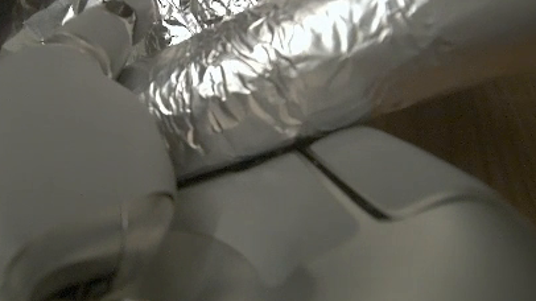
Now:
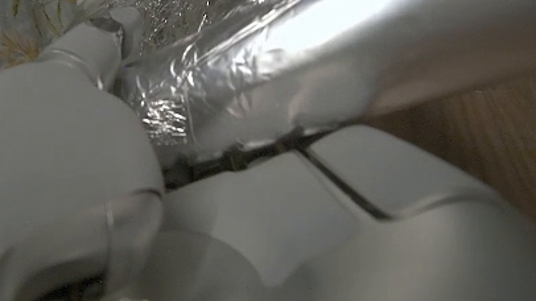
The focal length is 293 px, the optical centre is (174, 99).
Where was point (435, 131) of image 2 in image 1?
[439, 133]
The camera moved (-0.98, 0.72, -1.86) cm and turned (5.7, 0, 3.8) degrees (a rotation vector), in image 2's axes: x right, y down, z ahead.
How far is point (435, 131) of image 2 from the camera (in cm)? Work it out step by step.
In image 1: (439, 133)
Lens distortion: small
With the camera's turn undone = (439, 133) rotated by (-5.7, 0, -3.8) degrees = (445, 145)
Disparity in y = 145 - 131 = 14 px
Pixels from centre = 145 - 99 = 46 px
Depth = (focal length × move down - pixels from centre × move ahead) / disparity = (293 × 0.72 - 46 × (-1.86)) / 14 = (210.96 - (-85.56)) / 14 = 296.52 / 14 = 21.2 cm
